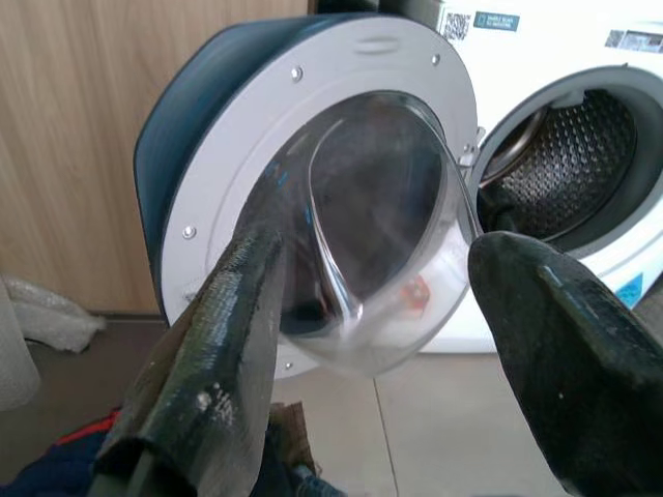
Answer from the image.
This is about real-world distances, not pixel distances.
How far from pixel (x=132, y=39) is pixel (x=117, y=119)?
About 12.7 centimetres.

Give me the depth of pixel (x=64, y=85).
About 62.2 centimetres.

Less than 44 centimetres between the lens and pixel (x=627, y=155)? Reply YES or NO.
NO.

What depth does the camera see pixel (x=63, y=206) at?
About 72.7 centimetres.

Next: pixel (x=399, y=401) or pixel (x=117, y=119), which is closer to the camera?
Pixel (x=117, y=119).

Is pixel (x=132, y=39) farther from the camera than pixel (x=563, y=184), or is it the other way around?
Pixel (x=563, y=184).

